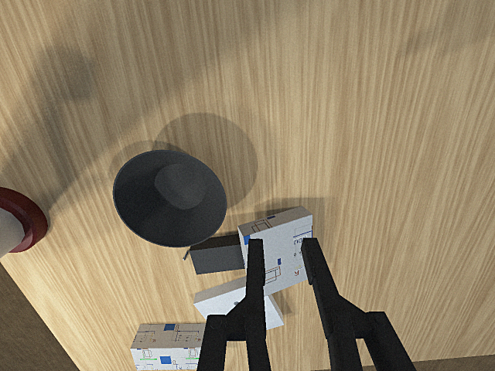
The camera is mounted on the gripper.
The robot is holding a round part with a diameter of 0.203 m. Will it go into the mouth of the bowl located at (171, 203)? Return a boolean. false
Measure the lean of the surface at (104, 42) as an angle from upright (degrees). 90°
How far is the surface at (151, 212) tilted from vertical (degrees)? 35°
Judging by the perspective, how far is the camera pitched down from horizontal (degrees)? 65°
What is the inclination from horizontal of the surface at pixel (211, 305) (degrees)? 0°
